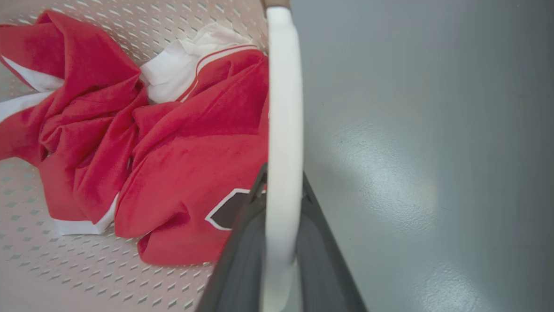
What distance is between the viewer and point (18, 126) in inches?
6.66

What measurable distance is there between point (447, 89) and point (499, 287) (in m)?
0.174

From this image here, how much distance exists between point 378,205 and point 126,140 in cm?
22.9

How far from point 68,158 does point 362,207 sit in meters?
0.254

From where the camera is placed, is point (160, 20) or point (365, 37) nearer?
point (160, 20)

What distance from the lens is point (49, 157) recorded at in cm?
18.3

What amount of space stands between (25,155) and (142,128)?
11.1 centimetres

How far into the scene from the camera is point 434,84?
189 mm

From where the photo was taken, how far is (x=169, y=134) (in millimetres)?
177

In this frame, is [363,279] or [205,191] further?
[363,279]

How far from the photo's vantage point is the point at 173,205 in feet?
0.537

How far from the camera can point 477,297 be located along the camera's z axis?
7.68 inches

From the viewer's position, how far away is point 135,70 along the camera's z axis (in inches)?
7.42

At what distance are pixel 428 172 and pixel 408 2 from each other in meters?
0.144

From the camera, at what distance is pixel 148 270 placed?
0.620ft

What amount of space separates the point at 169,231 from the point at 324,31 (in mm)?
211

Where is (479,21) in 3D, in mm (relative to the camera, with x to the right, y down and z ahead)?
(163, -108, 177)

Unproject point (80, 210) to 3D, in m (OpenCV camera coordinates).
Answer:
(-0.177, 0.049, 0.200)

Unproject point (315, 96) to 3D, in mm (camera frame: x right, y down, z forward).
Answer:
(35, -54, 208)

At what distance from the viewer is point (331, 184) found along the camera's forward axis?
0.697 feet

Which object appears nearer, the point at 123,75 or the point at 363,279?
the point at 123,75
